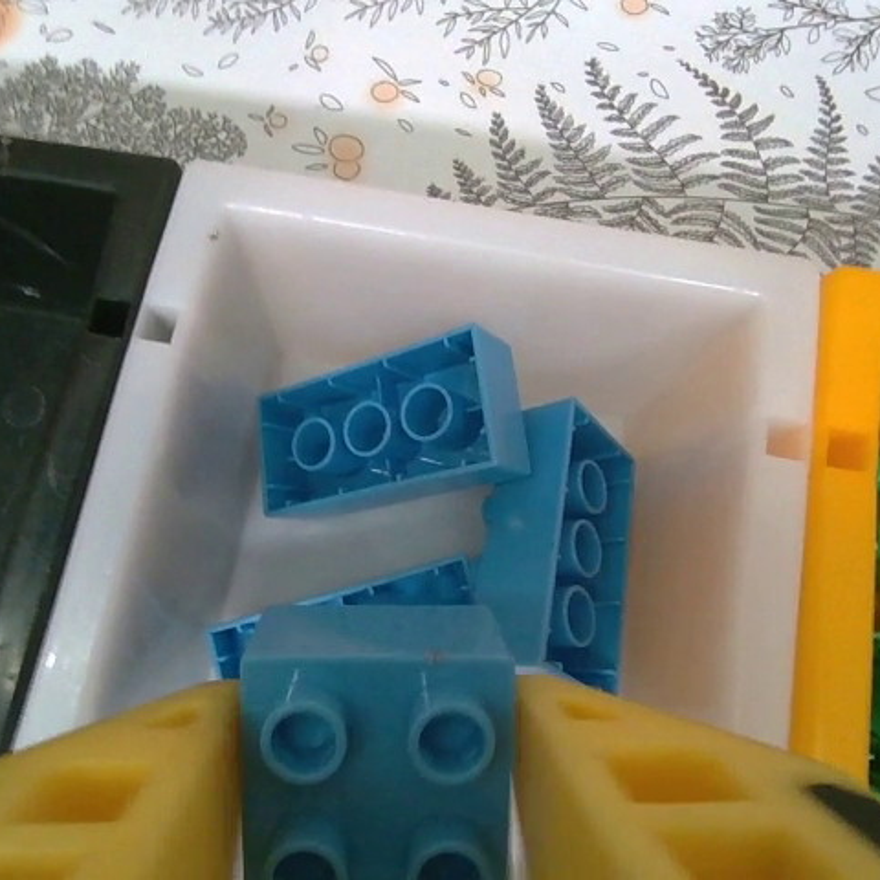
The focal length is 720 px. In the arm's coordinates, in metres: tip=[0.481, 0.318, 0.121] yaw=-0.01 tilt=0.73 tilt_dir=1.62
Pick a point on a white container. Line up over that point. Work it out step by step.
White container: pixel (473, 217)
Going straight down, the gripper lands at: (379, 712)
Error right in the picture ≈ 0.018 m
Error up in the picture ≈ 0.084 m
Picture right, in the arm's axes = (cos(yaw), sin(yaw)) = (cos(-0.01), sin(-0.01)) = (1.000, -0.010)
Picture up, in the arm's axes = (-sin(yaw), cos(yaw)) = (0.010, 1.000)
Move = error right * picture right + error up * picture up = 0.018 * (1.000, -0.010) + 0.084 * (0.010, 1.000) = (0.019, 0.084) m
Target = tip + move = (0.481, 0.318) + (0.019, 0.084) = (0.500, 0.402) m
Distance to move = sqrt(0.019^2 + 0.084^2) = 0.086 m
Lined up before moving (within 0.02 m)? 0.086 >= 0.02, so no
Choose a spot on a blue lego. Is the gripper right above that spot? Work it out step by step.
Blue lego: pixel (374, 723)
Going straight down, the gripper lands at: (379, 712)
Error right in the picture ≈ 0.000 m
Error up in the picture ≈ -0.001 m
Picture right, in the arm's axes = (cos(yaw), sin(yaw)) = (cos(-0.01), sin(-0.01)) = (1.000, -0.010)
Picture up, in the arm's axes = (-sin(yaw), cos(yaw)) = (0.010, 1.000)
Move = error right * picture right + error up * picture up = 0.000 * (1.000, -0.010) + (-0.001) * (0.010, 1.000) = (0.000, -0.001) m
Target = tip + move = (0.481, 0.318) + (0.000, -0.001) = (0.481, 0.317) m
Distance to move = sqrt(0.000^2 + (-0.001)^2) = 0.001 m
Lined up (within 0.02 m)? 0.001 < 0.02, so yes
